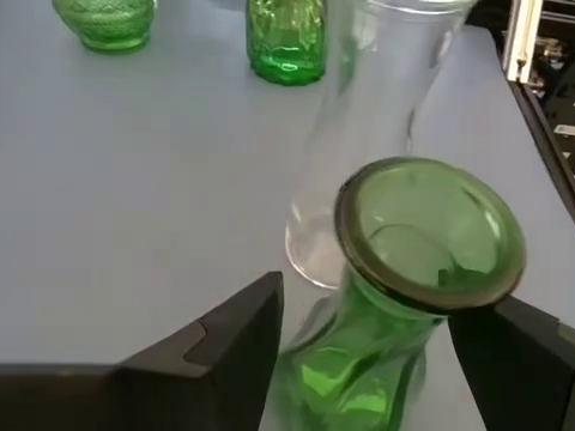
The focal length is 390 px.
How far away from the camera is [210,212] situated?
0.758 feet

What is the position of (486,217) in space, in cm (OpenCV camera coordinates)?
(4.1, 0.0, 7.6)

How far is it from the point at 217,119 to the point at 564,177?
0.854ft

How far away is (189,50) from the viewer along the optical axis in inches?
13.33

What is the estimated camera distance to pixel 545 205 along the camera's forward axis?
24.9 cm

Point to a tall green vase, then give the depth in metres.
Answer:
(401, 298), 0.072 metres

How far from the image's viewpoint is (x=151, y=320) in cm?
18.9

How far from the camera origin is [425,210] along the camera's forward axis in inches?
3.22

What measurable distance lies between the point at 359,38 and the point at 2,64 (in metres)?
0.308

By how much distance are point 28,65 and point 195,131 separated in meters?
0.146

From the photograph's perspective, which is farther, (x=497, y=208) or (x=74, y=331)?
(x=74, y=331)

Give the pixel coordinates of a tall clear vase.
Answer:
[358,132]

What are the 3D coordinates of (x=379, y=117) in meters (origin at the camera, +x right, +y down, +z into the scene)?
(0.033, -0.035, 0.135)

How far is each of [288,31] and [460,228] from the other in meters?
0.253

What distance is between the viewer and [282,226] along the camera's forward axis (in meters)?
0.227

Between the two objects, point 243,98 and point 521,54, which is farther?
point 521,54

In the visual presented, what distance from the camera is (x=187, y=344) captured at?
0.067 m

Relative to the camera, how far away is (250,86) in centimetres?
31.1

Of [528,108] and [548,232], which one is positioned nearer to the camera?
[548,232]
